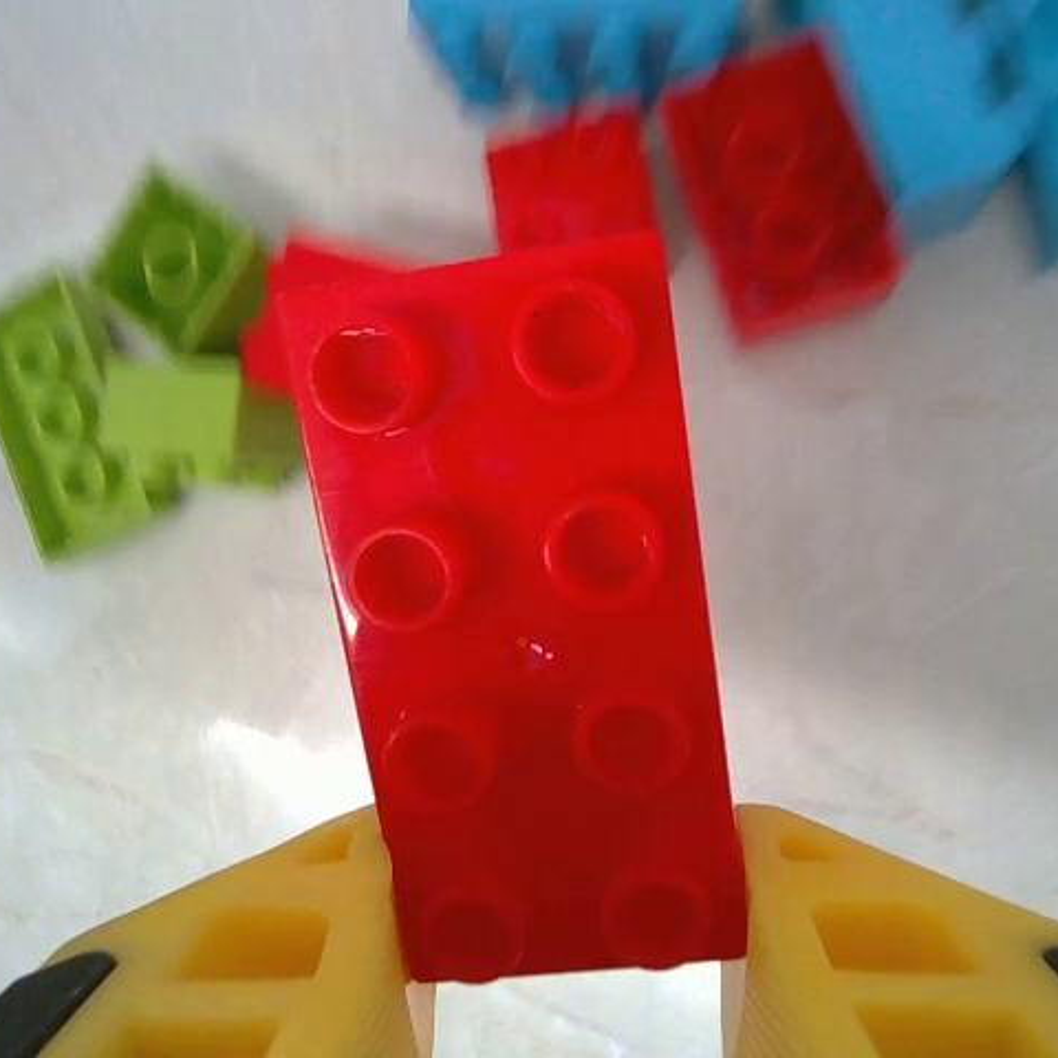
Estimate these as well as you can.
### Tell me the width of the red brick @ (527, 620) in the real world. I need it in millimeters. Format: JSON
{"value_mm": 31}

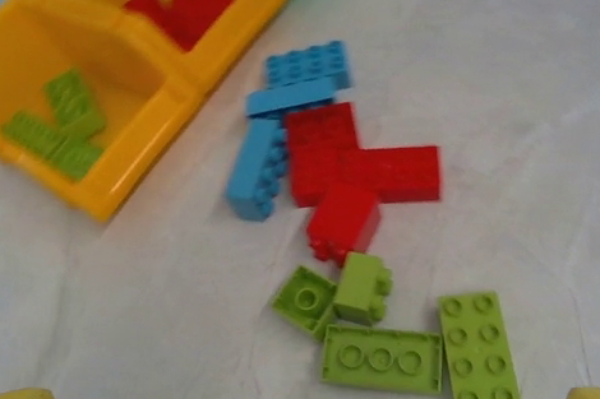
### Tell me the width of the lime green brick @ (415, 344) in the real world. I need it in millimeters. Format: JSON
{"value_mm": 32}

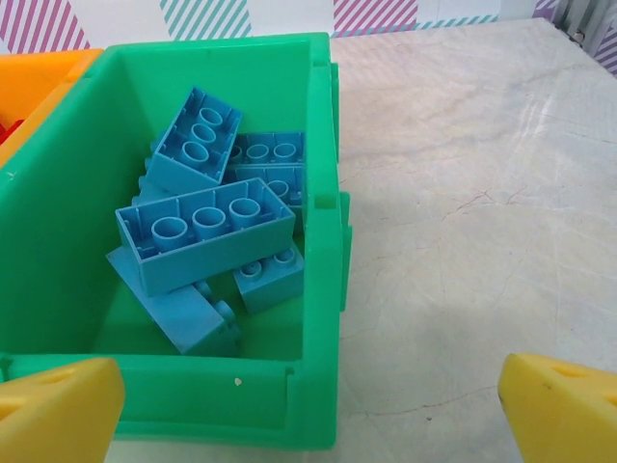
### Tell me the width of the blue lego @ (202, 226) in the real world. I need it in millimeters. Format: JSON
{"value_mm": 35}

